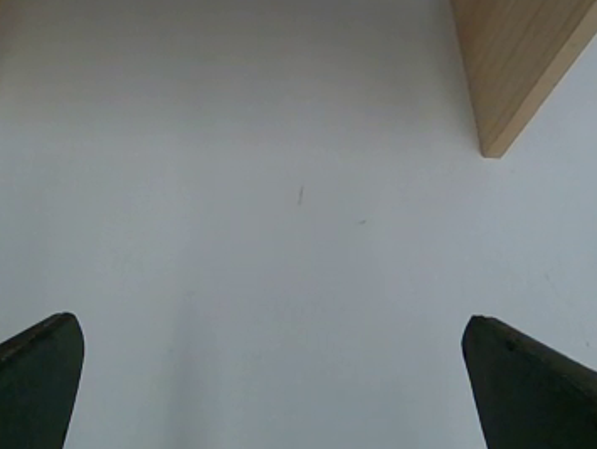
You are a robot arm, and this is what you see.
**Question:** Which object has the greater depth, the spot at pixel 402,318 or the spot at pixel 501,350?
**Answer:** The spot at pixel 402,318

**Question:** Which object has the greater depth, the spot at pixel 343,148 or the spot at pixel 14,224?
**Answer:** The spot at pixel 343,148

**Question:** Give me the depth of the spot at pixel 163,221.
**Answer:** 429 mm

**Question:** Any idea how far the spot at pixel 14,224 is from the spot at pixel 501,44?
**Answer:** 359 mm

